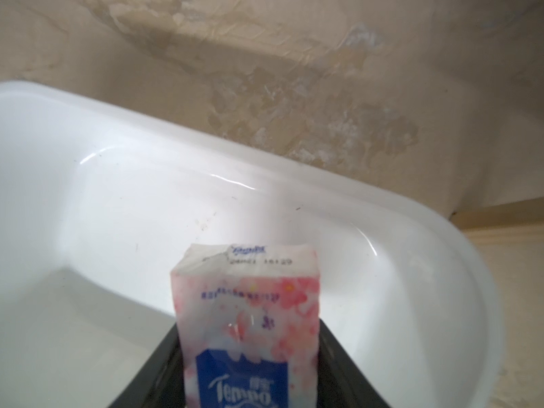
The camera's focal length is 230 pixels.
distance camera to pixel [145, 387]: 2 inches
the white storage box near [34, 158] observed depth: 5 inches
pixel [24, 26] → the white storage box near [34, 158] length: 4 inches
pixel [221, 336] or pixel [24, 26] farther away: pixel [24, 26]
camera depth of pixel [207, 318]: 3 inches
